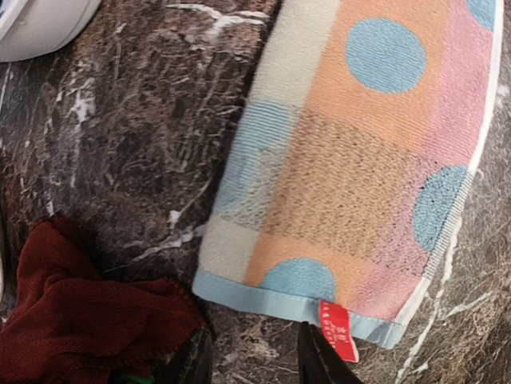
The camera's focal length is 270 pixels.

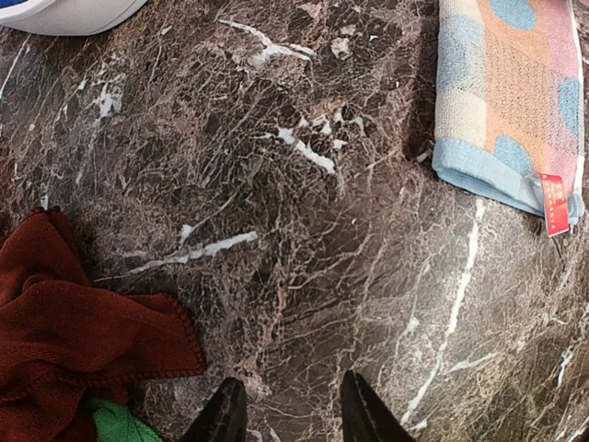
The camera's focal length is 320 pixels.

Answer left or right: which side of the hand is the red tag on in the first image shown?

Right.

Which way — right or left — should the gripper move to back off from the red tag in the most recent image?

Left.

